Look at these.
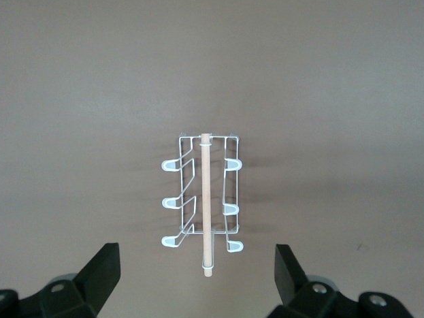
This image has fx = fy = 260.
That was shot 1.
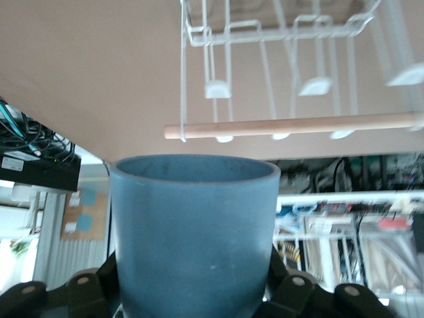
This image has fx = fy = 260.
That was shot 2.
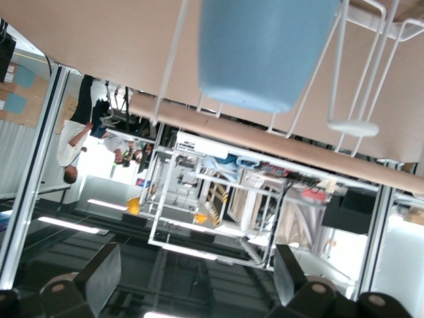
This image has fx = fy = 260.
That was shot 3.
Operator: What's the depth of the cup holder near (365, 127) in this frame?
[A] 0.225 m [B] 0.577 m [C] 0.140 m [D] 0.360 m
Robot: C
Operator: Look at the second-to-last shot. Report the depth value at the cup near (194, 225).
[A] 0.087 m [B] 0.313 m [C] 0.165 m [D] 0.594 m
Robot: A
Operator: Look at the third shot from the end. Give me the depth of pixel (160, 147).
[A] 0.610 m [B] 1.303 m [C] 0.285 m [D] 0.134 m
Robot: A
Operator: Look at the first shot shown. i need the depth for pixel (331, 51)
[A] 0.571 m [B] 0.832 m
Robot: A
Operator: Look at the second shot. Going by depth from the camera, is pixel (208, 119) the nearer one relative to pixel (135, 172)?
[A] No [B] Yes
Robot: A
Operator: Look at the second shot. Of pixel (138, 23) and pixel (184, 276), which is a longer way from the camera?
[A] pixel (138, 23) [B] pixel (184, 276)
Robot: A
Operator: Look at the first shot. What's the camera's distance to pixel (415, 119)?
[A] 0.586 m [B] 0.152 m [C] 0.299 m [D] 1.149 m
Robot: A
